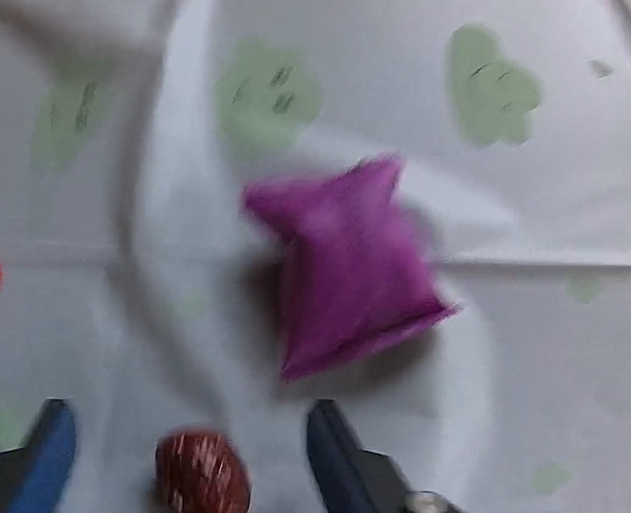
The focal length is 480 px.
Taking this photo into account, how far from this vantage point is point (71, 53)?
211 mm

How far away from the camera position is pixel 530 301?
15.5 centimetres

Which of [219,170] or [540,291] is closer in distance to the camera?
[540,291]

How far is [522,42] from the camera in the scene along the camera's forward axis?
20.2 cm

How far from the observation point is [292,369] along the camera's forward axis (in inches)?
5.60

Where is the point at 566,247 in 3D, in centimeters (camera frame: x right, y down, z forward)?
(9.4, -0.4, 16.2)

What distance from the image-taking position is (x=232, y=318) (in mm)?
156

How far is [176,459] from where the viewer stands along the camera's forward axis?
0.400 ft

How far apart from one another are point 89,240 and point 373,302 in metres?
0.110

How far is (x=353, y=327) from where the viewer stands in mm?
139

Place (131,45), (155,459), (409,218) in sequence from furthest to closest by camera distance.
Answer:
(131,45), (409,218), (155,459)

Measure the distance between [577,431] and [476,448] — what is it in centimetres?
3.8

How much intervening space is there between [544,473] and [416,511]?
0.082 metres

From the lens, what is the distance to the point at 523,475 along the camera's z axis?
132mm

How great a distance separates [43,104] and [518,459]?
0.817 feet

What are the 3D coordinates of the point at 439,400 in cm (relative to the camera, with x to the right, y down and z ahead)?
(4.0, 4.3, 14.4)

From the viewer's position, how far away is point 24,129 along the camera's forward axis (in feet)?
0.643

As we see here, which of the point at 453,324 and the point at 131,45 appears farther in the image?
the point at 131,45

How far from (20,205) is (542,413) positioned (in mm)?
217

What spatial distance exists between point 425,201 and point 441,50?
0.080 meters

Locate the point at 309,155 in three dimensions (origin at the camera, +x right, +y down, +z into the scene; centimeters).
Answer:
(-0.2, -3.8, 18.2)

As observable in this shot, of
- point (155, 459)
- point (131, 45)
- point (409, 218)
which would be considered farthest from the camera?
point (131, 45)
